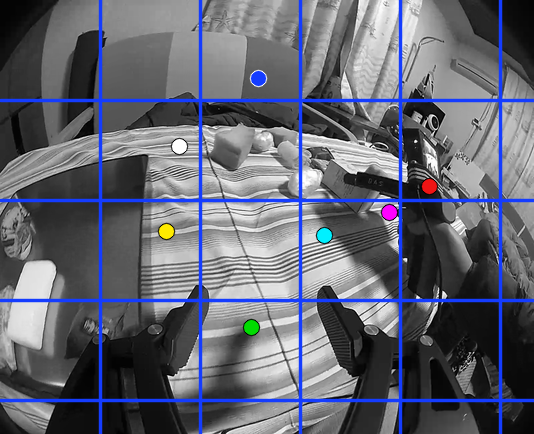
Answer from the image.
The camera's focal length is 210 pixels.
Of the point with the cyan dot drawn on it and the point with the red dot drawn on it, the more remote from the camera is the point with the cyan dot drawn on it.
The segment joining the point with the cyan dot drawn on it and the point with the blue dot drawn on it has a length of 0.976m.
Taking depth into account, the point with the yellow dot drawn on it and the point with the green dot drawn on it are 0.135m apart.
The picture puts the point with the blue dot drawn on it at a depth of 0.824m.
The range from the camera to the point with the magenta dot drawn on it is 0.359m.
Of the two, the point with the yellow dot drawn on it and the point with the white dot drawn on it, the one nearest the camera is the point with the yellow dot drawn on it.
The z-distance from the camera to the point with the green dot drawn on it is 0.160m.
